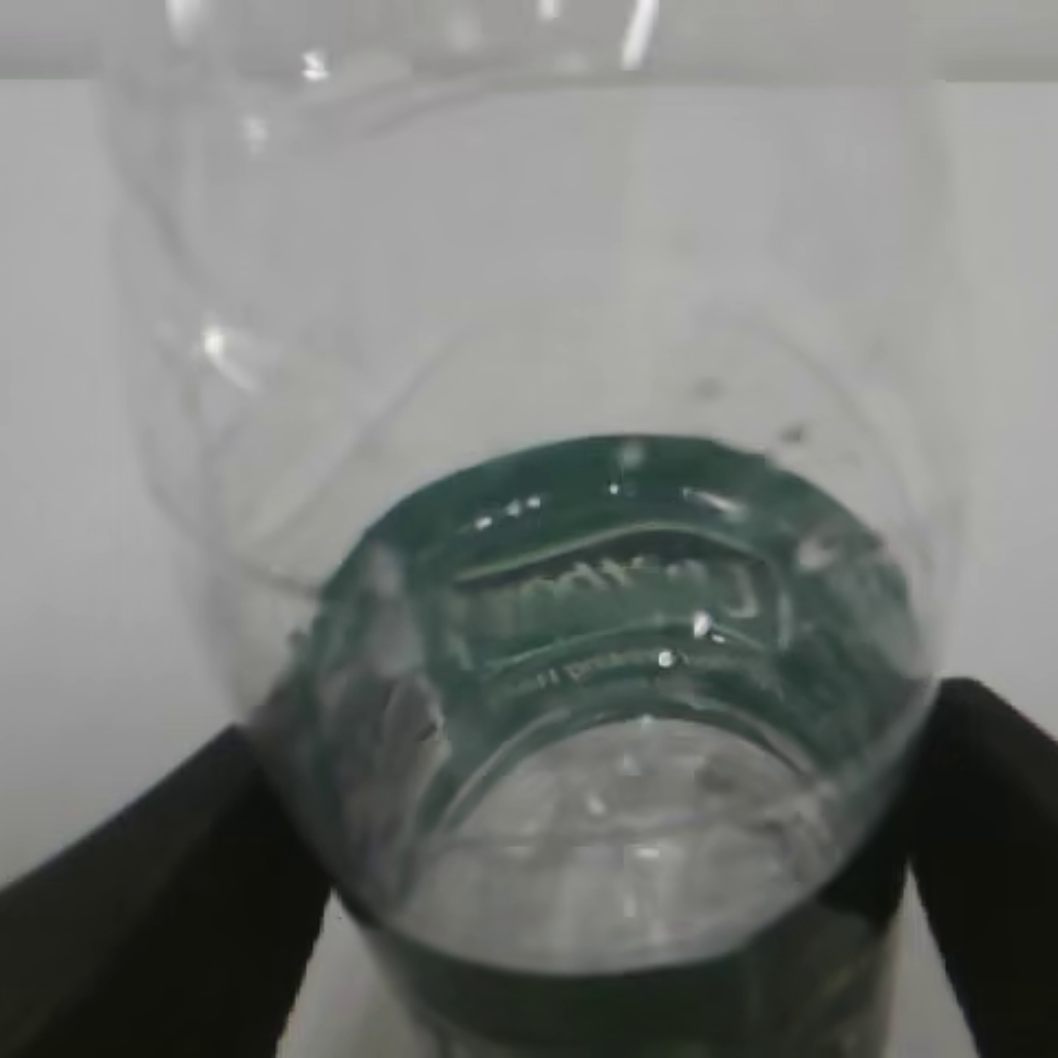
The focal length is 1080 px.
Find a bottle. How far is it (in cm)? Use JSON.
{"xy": [547, 358], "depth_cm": 28.7}
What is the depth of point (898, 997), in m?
0.151
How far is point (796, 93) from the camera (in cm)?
39.6
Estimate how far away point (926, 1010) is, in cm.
15.0
